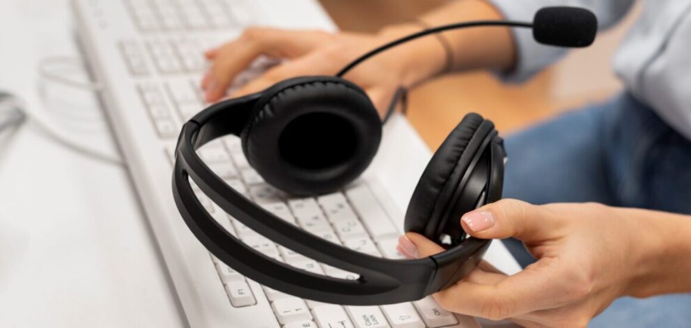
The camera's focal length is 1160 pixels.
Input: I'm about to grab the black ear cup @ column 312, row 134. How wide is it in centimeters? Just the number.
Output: 7.0
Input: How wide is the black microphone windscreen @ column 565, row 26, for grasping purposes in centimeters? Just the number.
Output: 2.1
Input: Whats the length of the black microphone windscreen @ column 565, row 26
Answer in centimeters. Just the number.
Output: 3.5
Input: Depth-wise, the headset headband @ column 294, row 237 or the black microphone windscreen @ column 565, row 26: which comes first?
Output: headset headband
